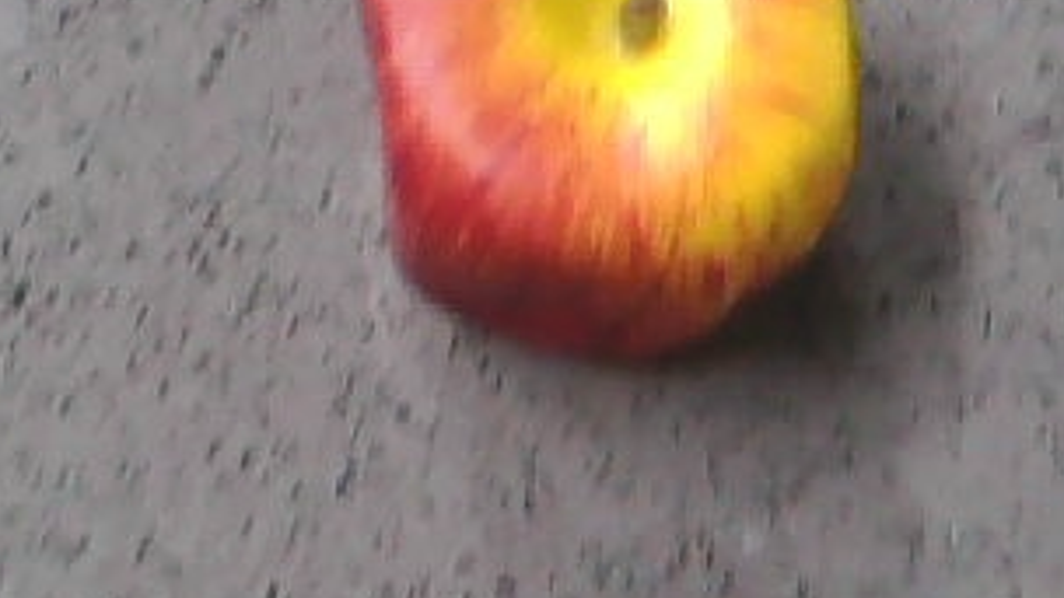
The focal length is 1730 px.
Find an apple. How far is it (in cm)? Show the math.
Pixel: (610, 19)
Opposite edges: (380, 103), (856, 45)
Size in pixels = √((856 − 380)² + (103 − 45)²) = 480 px
Actual size ≈ 5.9 cm
Depth = focal length × actual size ÷ size in pixels = 1730 × 5.9 ÷ 480 = 21.3 cm
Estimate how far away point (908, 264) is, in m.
0.275
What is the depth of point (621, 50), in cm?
21.3
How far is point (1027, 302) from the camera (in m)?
0.276
